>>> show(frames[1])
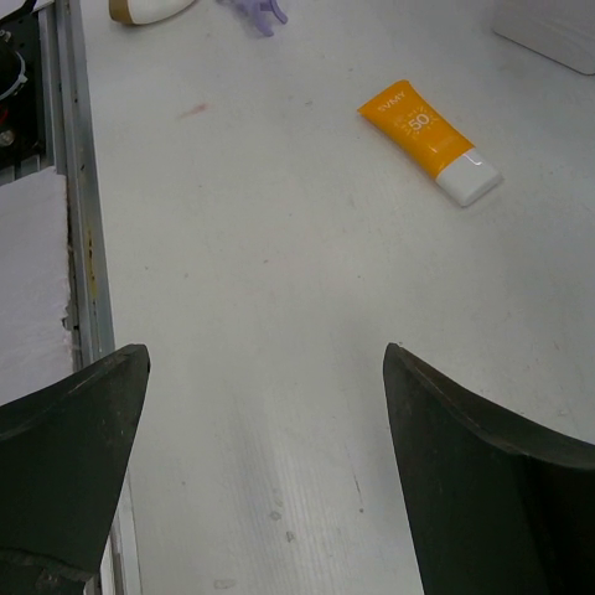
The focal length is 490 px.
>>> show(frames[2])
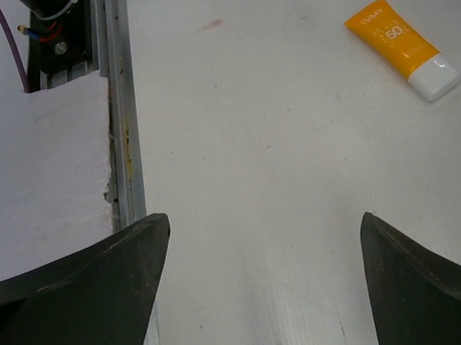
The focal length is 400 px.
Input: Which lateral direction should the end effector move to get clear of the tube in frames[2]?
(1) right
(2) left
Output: 2
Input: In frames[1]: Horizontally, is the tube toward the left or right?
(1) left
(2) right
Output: 2
